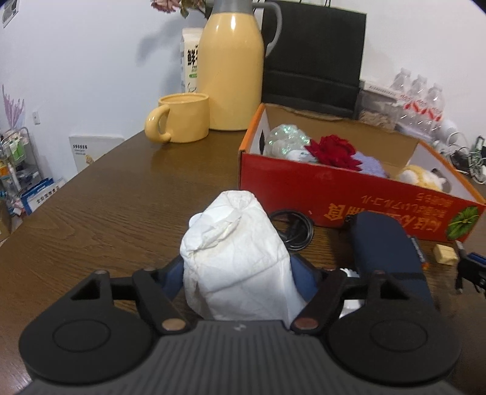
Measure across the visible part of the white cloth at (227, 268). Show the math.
Real span ≈ 6.7 cm
Edge pixels: (183, 283), (286, 249)
Span in the image = √((286 - 183)² + (283 - 249)²) = 108 px
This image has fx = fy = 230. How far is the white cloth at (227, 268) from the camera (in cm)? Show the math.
Depth = focal length · real span / span in the image = 230 · 6.7 / 108 = 14.3 cm
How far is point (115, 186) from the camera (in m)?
0.273
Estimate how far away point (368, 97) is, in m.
0.440
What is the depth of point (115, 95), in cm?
73.9
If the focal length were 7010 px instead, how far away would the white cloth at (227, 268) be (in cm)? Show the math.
Depth = focal length · real span / span in the image = 7010 · 6.7 / 108 = 434.9 cm
